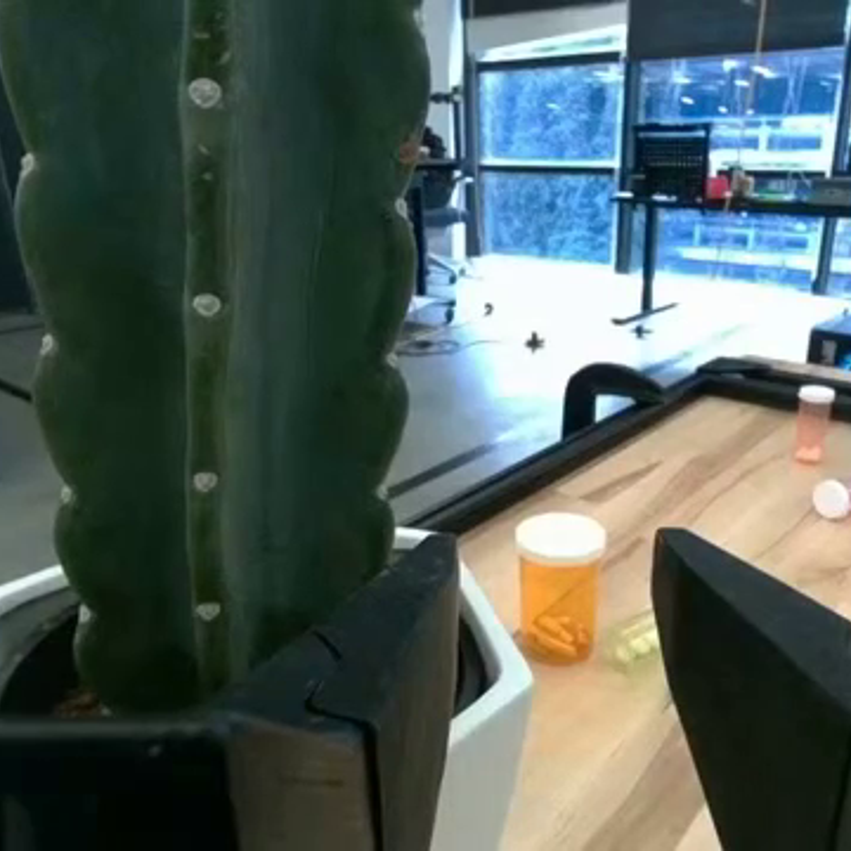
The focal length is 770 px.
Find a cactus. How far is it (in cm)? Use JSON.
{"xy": [221, 114], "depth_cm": 10.9}
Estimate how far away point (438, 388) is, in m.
3.538
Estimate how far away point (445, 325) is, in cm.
456.3
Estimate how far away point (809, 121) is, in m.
3.906
